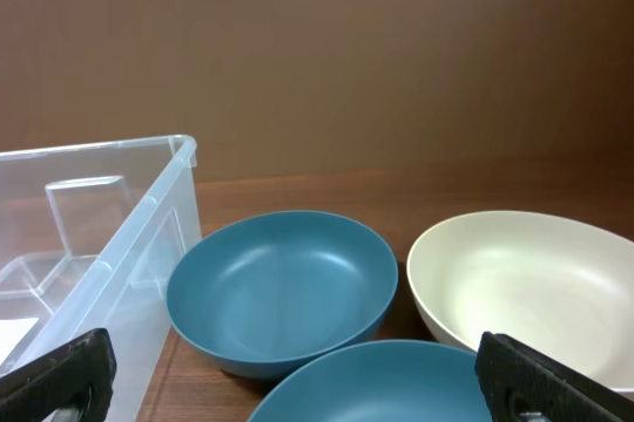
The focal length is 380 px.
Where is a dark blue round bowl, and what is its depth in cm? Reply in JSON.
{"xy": [283, 283], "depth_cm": 38.5}
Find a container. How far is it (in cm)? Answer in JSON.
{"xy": [67, 232], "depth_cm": 45.4}
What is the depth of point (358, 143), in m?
0.599
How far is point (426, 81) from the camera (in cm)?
55.1
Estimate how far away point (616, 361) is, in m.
0.272
